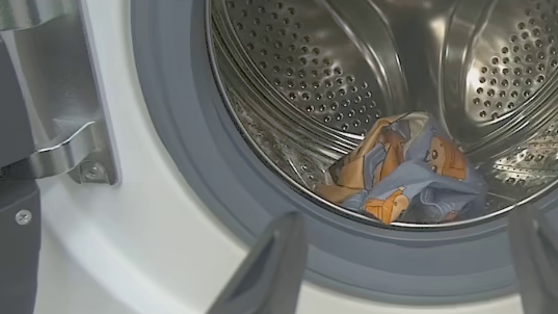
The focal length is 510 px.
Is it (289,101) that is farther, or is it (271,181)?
(289,101)

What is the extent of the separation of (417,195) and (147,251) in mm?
201

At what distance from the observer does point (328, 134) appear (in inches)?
28.46

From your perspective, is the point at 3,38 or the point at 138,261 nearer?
the point at 3,38

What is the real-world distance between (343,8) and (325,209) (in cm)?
31.3

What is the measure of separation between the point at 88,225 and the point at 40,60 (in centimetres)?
10.6

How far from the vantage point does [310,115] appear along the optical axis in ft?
2.361

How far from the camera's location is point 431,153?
17.62 inches

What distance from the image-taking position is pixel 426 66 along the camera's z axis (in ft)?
2.058

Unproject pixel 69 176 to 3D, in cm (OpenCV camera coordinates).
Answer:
(-11.5, 1.0, 33.0)

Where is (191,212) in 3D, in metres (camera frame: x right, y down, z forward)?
(-0.050, 0.033, 0.338)

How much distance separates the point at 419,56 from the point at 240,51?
0.229 m

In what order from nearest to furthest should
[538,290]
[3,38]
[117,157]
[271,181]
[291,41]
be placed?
[538,290], [3,38], [117,157], [271,181], [291,41]

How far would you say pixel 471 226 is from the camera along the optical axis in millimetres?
401

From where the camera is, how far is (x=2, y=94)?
25.4 centimetres

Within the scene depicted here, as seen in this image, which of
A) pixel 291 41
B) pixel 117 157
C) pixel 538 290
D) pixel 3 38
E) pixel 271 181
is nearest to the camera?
pixel 538 290

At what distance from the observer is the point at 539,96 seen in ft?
2.023

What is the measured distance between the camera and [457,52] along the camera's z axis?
1.991 feet

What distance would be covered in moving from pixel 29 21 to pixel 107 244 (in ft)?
0.478

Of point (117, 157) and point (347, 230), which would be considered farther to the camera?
point (347, 230)

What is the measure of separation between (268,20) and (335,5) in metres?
0.088

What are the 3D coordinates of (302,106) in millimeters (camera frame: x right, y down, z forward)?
(32, -69, 715)

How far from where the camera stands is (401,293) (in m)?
0.353
